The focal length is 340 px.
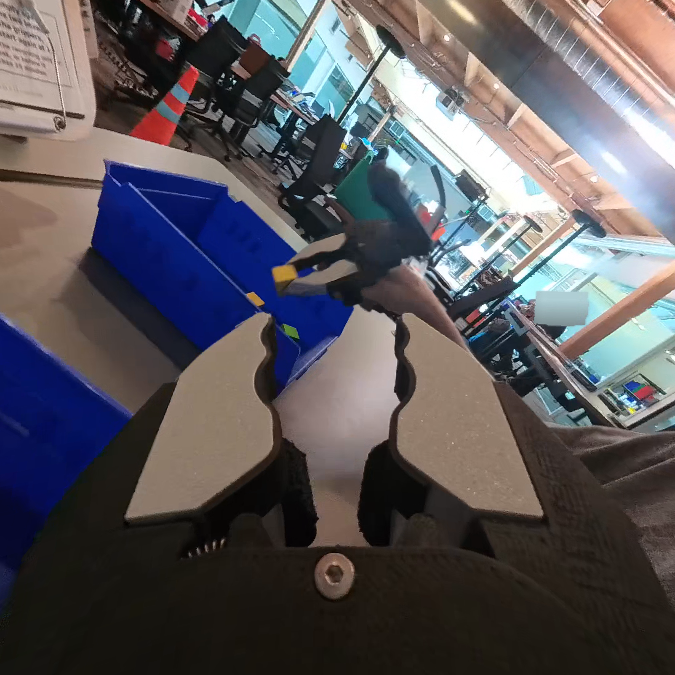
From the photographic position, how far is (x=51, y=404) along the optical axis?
182 millimetres

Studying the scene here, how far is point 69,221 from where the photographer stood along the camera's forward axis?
1.323 feet

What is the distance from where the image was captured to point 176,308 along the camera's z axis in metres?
0.383

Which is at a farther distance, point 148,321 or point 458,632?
point 148,321

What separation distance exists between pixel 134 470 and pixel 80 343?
0.302m

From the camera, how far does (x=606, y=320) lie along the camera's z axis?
372.2 centimetres

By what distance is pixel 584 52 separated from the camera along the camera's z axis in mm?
2925

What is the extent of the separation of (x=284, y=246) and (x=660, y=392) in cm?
524.6

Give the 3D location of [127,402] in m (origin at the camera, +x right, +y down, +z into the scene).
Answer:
(-0.183, 0.057, 0.294)

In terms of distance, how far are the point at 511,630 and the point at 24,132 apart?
44.9cm

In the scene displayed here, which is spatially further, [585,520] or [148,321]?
[148,321]

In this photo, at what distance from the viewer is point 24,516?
20.0 cm

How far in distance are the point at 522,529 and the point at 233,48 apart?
3357 mm

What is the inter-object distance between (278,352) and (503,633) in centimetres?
31.9

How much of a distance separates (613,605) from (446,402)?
4.4 cm

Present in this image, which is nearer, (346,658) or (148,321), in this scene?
(346,658)

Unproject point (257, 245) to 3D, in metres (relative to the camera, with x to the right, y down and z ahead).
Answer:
(-0.128, -0.147, 0.542)

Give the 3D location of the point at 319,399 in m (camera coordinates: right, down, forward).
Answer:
(-0.026, 0.088, 0.479)

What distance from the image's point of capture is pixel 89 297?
34.5cm

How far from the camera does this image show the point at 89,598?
0.163 ft

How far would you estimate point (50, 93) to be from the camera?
0.322 m
